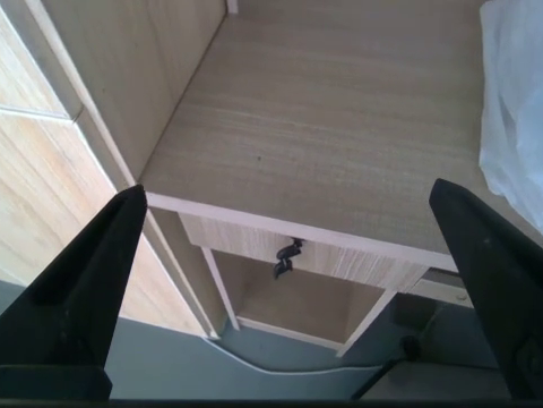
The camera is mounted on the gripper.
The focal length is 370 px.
The camera is separated from the small black latch at [284, 260] by 0.41 meters.
Of the spot at pixel [6, 88] and the spot at pixel [378, 297], the camera is farther from the spot at pixel [378, 297].
The camera sees the spot at pixel [186, 177] at a depth of 0.38 meters.
In the real scene, the spot at pixel [204, 223] and the small black latch at [284, 260] are separated by 0.11 meters, point to point.
The spot at pixel [329, 215] appears at a camera distance of 0.36 meters.
Measured from the camera, the farther of the spot at pixel [117, 31] and the spot at pixel [204, 223] is the spot at pixel [204, 223].
